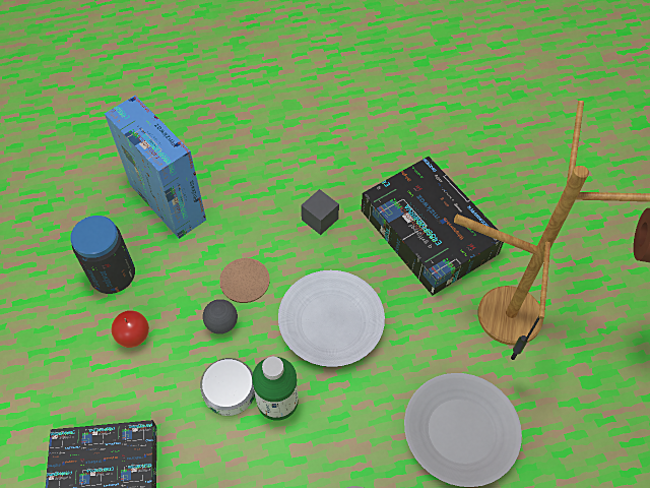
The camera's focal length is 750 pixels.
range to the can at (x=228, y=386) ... 1.150 m
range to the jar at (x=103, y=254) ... 1.168 m
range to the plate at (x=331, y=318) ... 1.246 m
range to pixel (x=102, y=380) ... 1.190 m
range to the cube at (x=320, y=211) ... 1.305 m
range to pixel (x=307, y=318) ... 1.246 m
